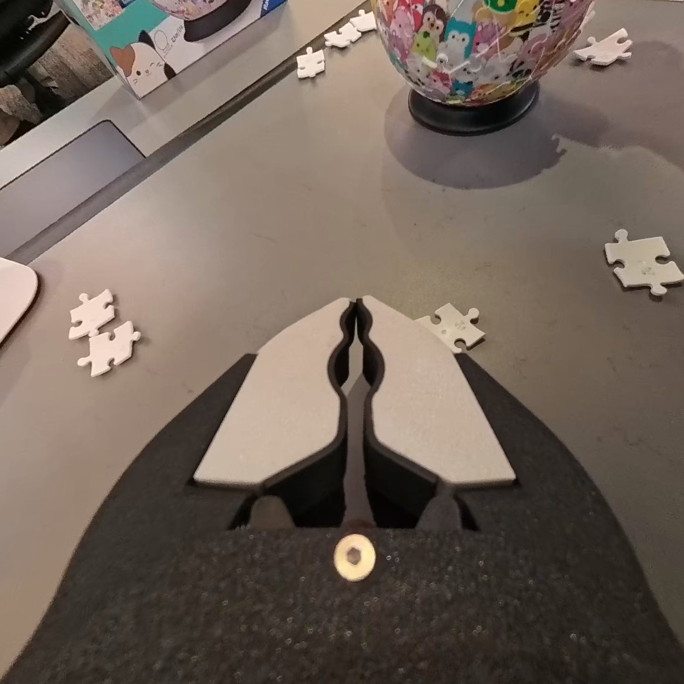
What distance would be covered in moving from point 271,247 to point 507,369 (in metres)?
0.160

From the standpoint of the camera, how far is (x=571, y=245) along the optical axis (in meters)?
0.173

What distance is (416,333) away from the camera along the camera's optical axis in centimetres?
10.3

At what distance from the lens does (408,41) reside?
6.72 inches

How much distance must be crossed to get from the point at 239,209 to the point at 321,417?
0.689 ft

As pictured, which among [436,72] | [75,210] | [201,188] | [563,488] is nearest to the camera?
[563,488]

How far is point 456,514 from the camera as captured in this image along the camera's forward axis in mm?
58

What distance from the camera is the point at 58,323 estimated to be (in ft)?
0.781

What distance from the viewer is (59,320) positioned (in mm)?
239

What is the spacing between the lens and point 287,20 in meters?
0.325

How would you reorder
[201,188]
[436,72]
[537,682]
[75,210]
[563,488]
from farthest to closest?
[75,210], [201,188], [436,72], [563,488], [537,682]

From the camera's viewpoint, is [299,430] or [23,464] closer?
[299,430]

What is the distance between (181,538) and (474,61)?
0.228 meters

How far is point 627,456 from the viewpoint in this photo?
0.135m

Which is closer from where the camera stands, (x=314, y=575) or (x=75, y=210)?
(x=314, y=575)

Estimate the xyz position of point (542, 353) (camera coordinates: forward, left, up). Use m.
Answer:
(0.157, -0.099, -0.005)

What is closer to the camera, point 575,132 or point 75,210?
point 575,132

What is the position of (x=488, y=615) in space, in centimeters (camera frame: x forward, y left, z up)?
(4.4, -1.9, -3.5)

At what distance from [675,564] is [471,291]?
0.440ft

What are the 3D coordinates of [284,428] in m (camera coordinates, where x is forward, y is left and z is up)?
(0.075, 0.012, -0.019)

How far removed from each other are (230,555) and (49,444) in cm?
21.4

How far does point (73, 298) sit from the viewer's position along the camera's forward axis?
0.801 ft

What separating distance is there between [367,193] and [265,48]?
227 mm
